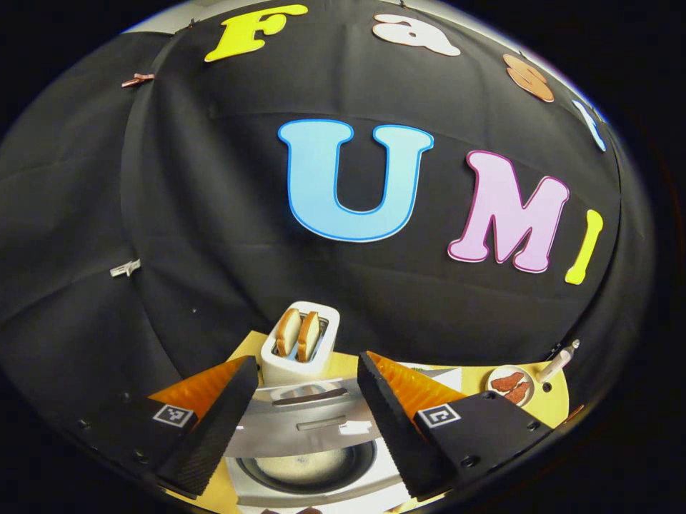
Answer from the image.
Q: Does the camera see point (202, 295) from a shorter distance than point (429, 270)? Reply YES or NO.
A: NO
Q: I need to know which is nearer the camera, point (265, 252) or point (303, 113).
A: Point (303, 113) is nearer.
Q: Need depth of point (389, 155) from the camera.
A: Maybe 43.4 cm.
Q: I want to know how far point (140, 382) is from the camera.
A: 46.5 cm, roughly.
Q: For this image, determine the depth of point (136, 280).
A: Roughly 49.5 cm from the viewpoint.
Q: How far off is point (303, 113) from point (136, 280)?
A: Straight line: 72.2 cm.
